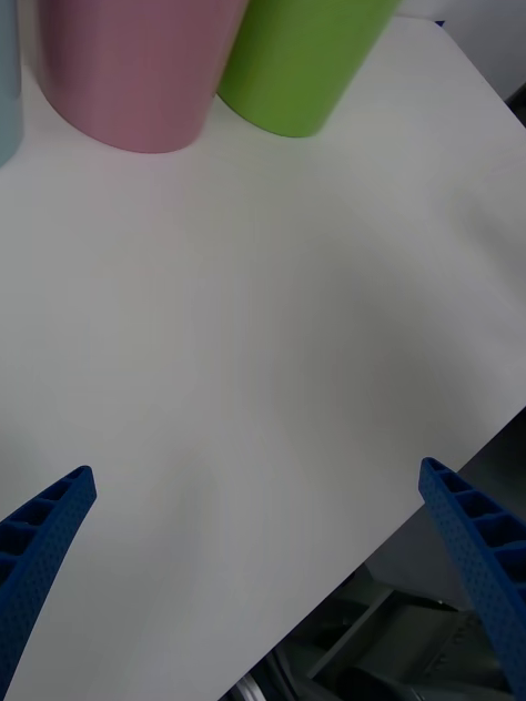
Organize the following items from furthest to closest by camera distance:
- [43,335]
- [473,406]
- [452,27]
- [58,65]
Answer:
[452,27], [473,406], [58,65], [43,335]

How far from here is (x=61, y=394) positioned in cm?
26.0

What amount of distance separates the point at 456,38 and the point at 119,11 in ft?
2.701

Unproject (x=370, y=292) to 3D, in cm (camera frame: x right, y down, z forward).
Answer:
(9.8, -5.3, 40.0)

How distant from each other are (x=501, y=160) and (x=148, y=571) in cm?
70.9

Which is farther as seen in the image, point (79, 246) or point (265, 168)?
point (265, 168)

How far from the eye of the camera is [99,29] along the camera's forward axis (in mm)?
290

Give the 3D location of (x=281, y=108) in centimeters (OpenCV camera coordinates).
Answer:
(1.8, -24.1, 43.2)

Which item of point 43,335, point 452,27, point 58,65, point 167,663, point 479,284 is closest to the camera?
point 167,663

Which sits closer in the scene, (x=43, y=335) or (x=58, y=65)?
(x=43, y=335)

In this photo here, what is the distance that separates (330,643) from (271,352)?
19.11 inches

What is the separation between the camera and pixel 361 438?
0.324 m

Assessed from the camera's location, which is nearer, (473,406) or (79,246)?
(79,246)

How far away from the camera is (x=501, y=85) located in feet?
3.574

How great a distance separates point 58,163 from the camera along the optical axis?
33.8 centimetres

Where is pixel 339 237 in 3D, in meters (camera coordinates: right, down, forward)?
(0.073, -0.109, 0.420)

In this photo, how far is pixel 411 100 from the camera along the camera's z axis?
0.618 m

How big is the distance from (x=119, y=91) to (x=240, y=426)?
26.5 centimetres

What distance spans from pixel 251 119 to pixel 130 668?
0.463m

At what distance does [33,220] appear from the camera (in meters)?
0.308

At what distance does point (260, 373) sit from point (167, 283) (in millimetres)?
96

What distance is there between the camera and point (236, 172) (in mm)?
410

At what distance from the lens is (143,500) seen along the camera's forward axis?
250 mm
